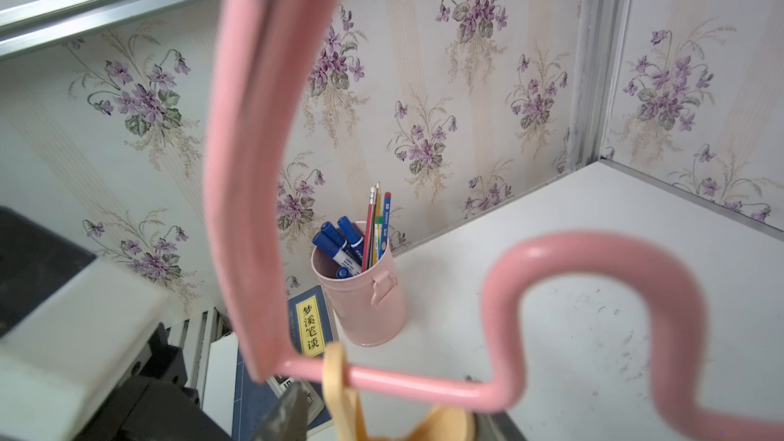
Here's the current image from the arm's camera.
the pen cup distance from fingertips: 25.7cm
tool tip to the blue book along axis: 25.0cm
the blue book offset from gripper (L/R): 9.2cm to the left
